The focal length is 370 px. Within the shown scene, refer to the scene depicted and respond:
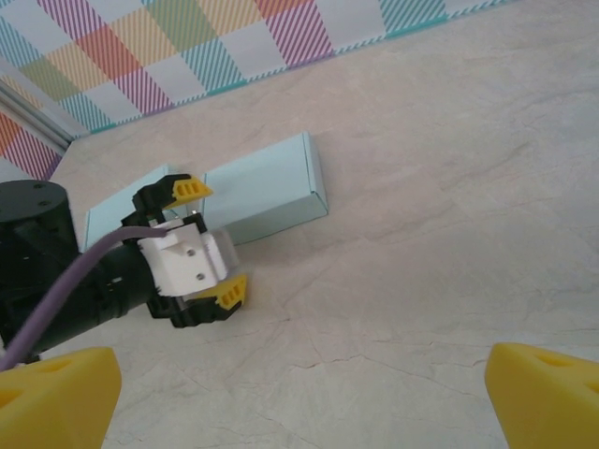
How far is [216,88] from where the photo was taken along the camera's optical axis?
0.704 metres

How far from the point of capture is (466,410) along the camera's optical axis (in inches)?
10.68

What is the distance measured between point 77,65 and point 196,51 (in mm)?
252

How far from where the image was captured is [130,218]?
0.327 m

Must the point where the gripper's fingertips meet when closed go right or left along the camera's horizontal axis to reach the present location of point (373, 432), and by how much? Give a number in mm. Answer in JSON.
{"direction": "right", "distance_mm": 61}

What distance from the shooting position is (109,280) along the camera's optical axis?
29.1 centimetres

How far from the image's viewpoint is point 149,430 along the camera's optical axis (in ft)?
1.221

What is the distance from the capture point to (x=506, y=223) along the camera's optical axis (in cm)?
33.2

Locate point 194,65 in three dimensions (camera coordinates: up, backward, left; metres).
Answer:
(0.293, -0.670, 0.185)

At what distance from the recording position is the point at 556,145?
35.0 cm

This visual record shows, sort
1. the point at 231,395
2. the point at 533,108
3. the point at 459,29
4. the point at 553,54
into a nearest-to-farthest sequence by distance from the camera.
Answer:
the point at 231,395 → the point at 533,108 → the point at 553,54 → the point at 459,29

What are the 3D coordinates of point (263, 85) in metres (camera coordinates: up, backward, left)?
(0.239, -0.626, 0.054)

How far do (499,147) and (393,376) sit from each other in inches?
9.95

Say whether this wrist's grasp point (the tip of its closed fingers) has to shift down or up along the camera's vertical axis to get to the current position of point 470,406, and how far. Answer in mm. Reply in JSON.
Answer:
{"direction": "down", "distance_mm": 100}

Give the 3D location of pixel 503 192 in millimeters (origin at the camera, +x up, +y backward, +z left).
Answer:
(32, -348, -198)

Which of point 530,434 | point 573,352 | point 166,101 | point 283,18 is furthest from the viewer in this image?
point 166,101

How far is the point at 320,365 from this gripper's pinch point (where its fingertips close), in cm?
26.0

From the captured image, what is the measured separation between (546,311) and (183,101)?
69.8 centimetres

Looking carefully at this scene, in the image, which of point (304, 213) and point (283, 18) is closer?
point (304, 213)

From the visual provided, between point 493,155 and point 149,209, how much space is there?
0.340 m

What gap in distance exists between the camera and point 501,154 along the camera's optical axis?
37.0 centimetres

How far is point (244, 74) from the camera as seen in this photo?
26.43 inches

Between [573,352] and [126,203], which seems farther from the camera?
[126,203]

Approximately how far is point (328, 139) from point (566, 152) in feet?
0.851

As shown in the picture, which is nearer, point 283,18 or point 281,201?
point 281,201

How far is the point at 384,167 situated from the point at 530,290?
0.196m

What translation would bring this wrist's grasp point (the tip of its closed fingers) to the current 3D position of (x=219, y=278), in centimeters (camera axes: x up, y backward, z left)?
(-0.6, -19.7, 6.1)
